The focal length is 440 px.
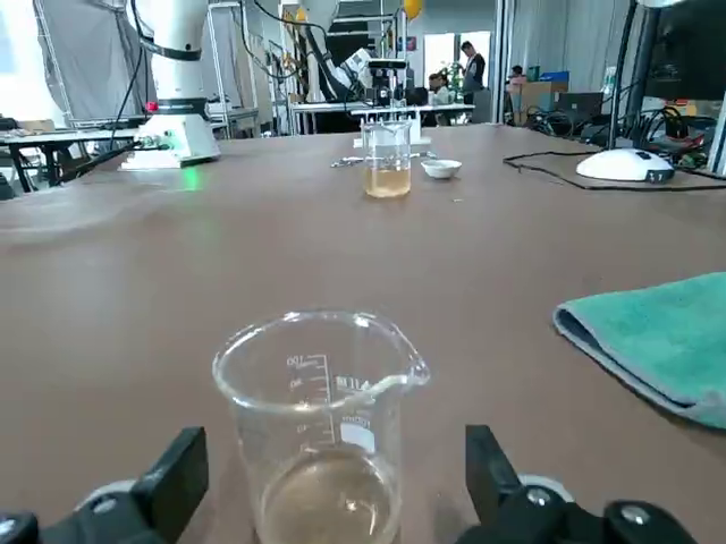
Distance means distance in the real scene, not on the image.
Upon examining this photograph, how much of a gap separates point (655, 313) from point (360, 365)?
0.200 metres

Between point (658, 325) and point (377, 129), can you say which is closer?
point (658, 325)

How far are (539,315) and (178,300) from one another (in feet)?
0.881

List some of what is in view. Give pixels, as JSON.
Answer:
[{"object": "small glass beaker", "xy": [318, 424]}]

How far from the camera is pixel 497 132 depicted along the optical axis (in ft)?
4.680

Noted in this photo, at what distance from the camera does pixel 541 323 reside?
0.936 ft

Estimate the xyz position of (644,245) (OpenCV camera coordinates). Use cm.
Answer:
(26.6, -2.7, 41.4)

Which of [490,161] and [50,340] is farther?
[490,161]

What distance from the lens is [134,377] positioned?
0.249 metres

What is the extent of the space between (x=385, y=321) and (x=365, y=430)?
13.0 cm

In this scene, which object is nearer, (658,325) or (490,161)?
(658,325)

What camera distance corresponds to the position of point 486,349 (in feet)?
0.858

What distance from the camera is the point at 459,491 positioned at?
0.557 feet

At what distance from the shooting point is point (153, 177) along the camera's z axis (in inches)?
36.62

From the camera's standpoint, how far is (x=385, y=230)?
496 millimetres

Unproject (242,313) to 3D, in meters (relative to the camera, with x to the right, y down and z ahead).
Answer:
(-0.089, 0.029, 0.319)

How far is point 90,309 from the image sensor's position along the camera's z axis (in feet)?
1.100

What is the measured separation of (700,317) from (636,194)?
413mm
